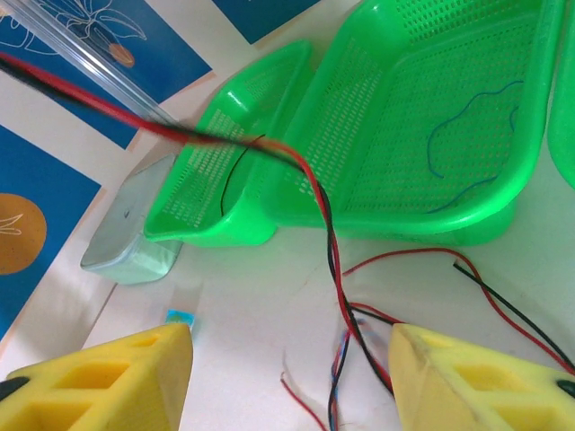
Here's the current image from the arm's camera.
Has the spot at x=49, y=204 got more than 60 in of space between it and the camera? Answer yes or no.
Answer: no
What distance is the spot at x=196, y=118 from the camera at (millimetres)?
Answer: approx. 906 mm
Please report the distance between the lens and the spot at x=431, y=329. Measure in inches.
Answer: approx. 11.6 in
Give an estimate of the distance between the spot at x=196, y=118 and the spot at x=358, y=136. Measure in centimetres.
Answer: approx. 56.1 cm
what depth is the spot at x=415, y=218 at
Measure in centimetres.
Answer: approx. 24.7 cm
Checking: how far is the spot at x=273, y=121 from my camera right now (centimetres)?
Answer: approx. 46.6 cm
